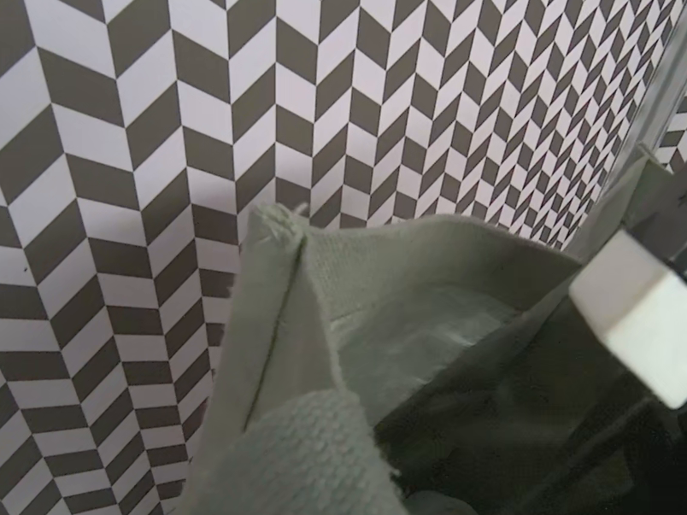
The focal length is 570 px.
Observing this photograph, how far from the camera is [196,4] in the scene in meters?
0.26

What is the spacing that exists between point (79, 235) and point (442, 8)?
238 millimetres

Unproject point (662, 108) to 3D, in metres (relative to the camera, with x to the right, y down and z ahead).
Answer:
(0.362, -0.156, 0.623)

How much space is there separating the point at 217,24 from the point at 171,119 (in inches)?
1.77

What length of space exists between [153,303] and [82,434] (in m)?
0.09

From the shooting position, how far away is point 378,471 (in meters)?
0.10

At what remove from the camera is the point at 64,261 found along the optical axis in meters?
0.28

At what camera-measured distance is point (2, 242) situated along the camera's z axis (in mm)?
261

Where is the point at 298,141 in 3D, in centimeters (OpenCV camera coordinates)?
(-2.2, -6.0, 33.9)

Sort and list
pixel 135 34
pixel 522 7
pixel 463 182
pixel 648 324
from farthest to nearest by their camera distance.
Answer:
1. pixel 463 182
2. pixel 522 7
3. pixel 135 34
4. pixel 648 324

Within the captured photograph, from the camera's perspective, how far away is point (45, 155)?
0.833ft

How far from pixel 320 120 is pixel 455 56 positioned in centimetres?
11.4

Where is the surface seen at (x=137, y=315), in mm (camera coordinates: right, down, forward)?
(-110, 32, 327)

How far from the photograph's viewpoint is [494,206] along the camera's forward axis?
53.8cm

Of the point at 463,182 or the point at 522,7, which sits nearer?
the point at 522,7

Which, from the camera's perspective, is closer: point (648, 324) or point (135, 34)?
point (648, 324)

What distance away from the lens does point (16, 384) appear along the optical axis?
0.30m

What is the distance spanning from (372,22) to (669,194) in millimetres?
241

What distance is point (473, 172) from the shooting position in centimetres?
48.4

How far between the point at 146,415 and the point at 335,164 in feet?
0.63

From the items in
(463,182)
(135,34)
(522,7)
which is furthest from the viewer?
(463,182)

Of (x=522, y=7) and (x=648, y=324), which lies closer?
(x=648, y=324)

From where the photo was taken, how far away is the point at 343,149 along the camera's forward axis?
366mm
